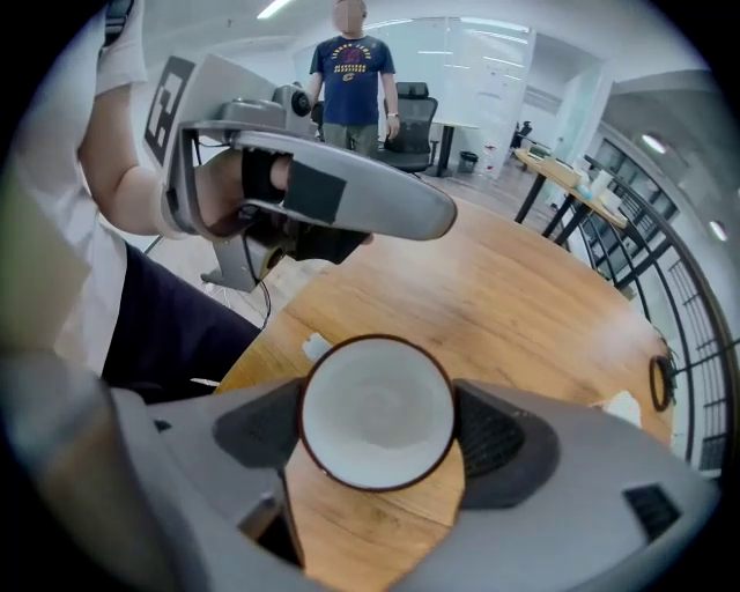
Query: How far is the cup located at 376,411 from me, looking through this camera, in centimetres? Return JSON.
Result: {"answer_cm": 7.5}
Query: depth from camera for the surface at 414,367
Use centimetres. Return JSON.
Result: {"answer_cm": 7.9}
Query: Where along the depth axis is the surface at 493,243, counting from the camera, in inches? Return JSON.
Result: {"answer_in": 11.6}
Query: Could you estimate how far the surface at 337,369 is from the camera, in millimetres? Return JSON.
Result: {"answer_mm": 78}
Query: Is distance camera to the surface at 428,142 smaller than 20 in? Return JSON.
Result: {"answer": false}
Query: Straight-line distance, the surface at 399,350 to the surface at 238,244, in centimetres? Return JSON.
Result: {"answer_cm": 10.9}
